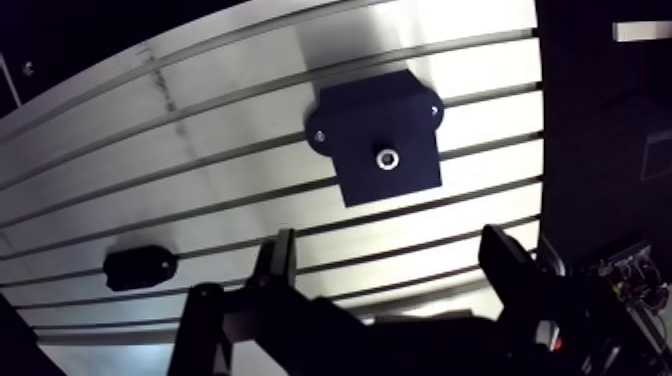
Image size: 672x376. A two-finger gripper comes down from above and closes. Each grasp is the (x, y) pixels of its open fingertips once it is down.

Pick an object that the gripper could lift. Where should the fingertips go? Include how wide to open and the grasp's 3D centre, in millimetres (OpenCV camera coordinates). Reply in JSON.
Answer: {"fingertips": [[322, 154], [440, 128]], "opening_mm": 90, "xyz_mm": [44, -37, 278]}

